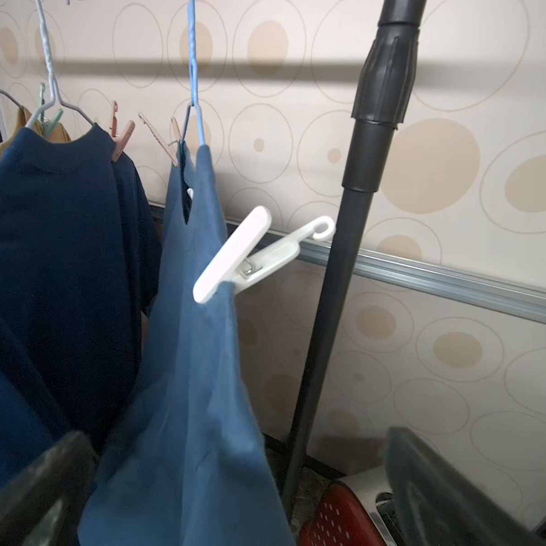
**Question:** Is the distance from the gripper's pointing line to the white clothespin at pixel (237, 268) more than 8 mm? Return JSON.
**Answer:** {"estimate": true}

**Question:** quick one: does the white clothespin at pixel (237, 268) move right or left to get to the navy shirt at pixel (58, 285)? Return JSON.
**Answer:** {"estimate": "left"}

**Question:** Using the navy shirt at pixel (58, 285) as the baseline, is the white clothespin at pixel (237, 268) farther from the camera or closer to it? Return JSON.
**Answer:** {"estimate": "closer"}

